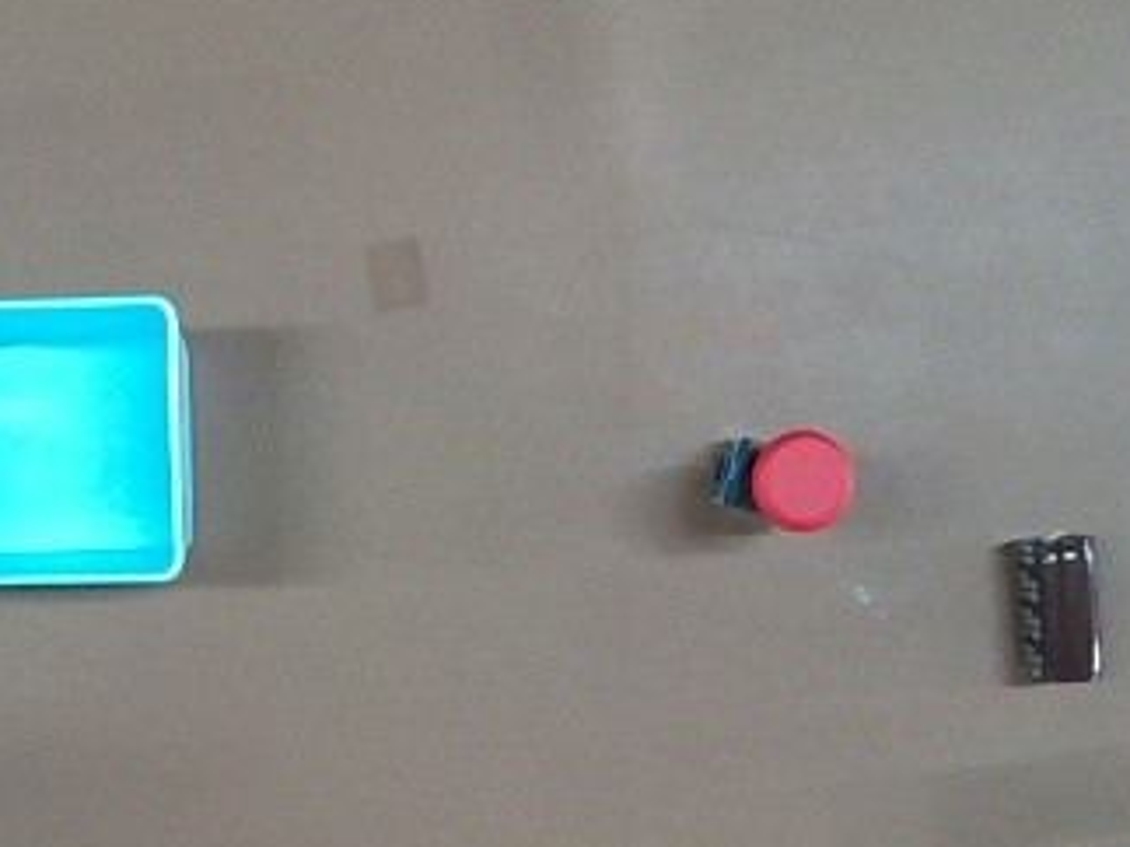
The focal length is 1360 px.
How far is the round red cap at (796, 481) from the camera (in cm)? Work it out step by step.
Actual span ~ 3.9 cm
Edge pixels: (753, 481), (855, 481)
Span in the image = 855 - 753 = 102 px
Depth = focal length * actual span / span in the image = 1360 * 3.9 / 102 = 52.0 cm
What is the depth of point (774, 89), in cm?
57.6
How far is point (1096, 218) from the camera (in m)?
0.579
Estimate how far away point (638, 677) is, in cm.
59.0
